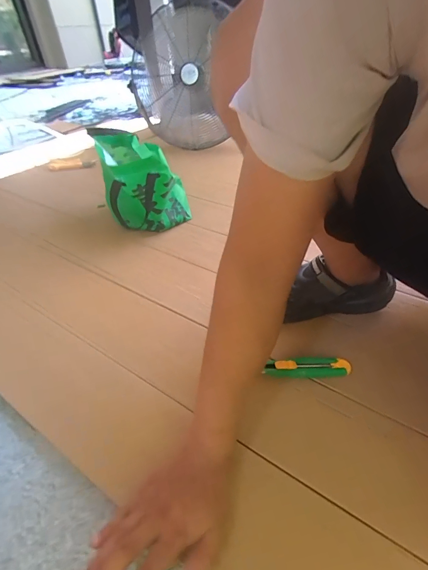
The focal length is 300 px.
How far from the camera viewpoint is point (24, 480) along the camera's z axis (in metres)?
0.426

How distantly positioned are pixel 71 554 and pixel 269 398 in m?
0.318

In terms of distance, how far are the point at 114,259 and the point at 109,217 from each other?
0.834 ft

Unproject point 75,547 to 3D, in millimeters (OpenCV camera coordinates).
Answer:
(-170, 323, 374)

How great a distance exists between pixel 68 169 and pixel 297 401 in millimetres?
1210

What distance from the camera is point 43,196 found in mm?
1029

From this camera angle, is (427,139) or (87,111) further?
(87,111)

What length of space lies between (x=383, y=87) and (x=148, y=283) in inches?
22.58

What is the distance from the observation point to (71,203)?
3.362ft

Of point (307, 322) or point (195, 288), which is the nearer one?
point (307, 322)

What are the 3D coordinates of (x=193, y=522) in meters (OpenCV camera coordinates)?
(-0.022, 0.265, 0.339)

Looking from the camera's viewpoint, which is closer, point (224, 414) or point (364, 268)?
point (224, 414)

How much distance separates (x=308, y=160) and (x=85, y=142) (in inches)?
66.92

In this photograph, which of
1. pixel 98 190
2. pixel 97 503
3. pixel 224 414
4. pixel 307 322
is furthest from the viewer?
pixel 98 190

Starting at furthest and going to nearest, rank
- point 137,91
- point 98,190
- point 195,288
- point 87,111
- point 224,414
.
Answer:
point 87,111, point 137,91, point 98,190, point 195,288, point 224,414

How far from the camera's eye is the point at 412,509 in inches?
15.01

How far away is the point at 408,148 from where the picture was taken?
0.233 m

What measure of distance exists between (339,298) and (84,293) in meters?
0.528

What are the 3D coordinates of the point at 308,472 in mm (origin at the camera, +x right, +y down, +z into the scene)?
(129, 258, 416)

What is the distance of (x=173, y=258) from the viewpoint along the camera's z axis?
2.522ft

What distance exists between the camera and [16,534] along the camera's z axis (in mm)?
384

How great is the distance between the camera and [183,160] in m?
1.238

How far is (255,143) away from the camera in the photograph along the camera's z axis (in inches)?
8.64
